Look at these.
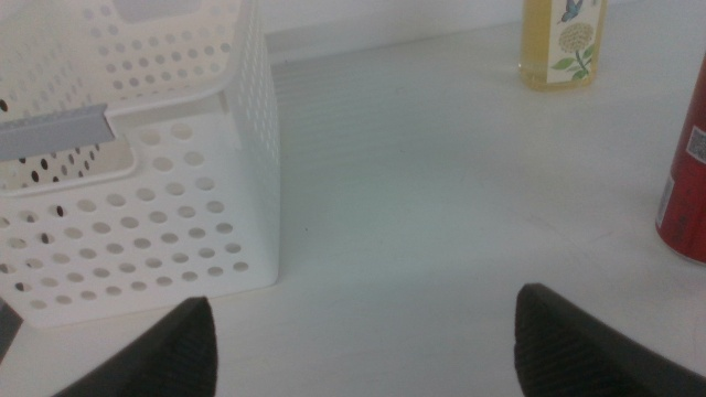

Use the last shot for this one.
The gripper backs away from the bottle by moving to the left.
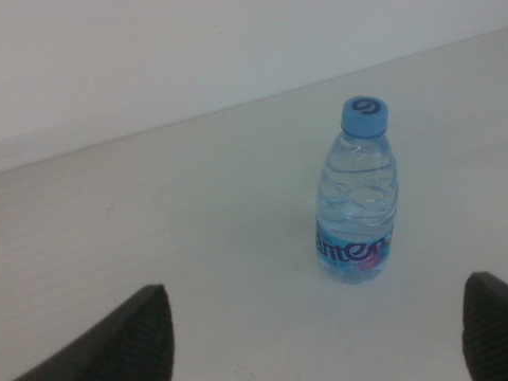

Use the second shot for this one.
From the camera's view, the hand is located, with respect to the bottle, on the left.
